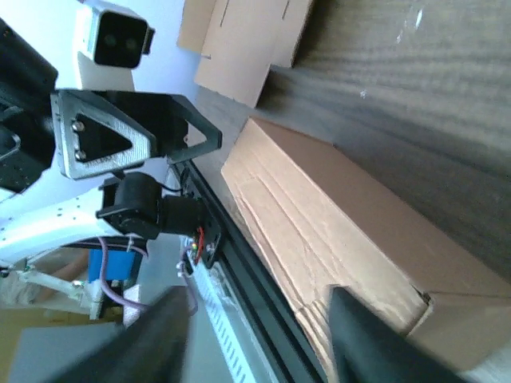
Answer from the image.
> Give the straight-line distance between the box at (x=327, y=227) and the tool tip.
About 0.06 meters
